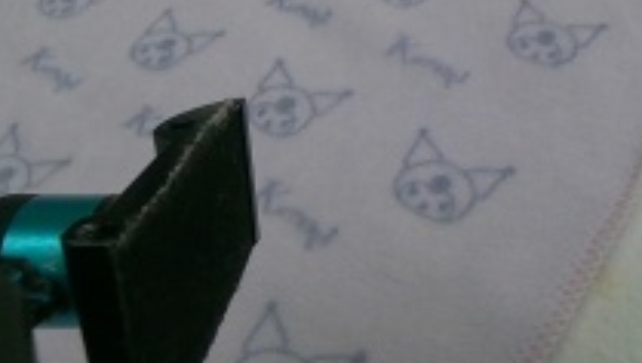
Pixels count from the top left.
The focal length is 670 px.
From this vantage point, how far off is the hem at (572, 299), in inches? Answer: About 5.7 in.
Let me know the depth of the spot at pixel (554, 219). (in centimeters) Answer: About 15.8 cm.
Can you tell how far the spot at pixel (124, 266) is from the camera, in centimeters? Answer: About 7.2 cm.
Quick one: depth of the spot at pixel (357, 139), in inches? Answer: About 7.3 in.
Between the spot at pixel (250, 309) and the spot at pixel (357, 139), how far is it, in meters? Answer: About 0.053 m.
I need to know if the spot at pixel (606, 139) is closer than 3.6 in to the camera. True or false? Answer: False.
